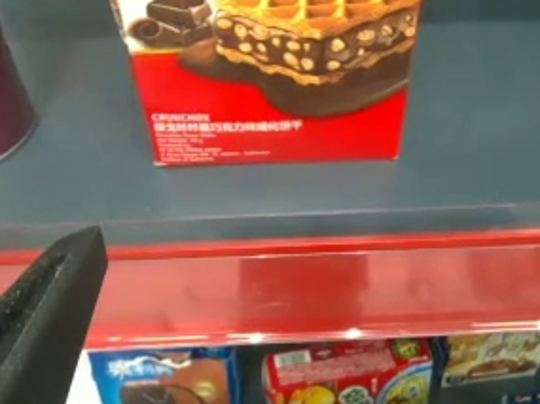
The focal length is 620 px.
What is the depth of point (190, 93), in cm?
22.0
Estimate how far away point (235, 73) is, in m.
0.214
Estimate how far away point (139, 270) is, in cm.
22.2
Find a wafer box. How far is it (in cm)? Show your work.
Pixel: (271, 27)
Endpoints: (131, 54), (412, 54)
Apparent size = 412 - 131 = 281 px
Actual size ≈ 9.5 cm
Depth = focal length × actual size / apparent size = 620 × 9.5 / 281 = 21.0 cm
